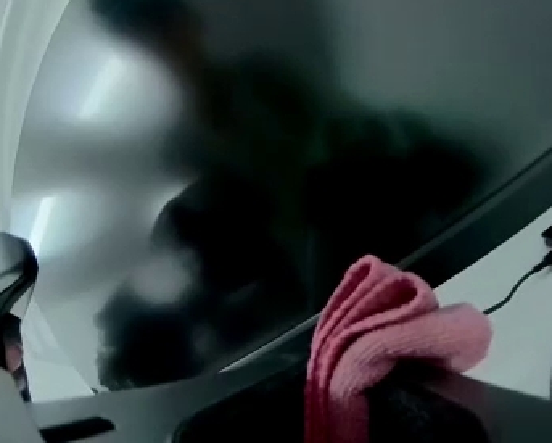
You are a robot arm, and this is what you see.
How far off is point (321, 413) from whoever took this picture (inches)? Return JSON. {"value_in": 3}
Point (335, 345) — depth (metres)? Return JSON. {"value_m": 0.08}
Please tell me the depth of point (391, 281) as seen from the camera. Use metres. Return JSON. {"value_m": 0.08}
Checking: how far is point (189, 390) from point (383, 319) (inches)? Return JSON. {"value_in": 3}
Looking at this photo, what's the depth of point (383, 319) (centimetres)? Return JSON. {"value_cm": 8}
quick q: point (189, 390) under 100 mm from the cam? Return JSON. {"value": true}
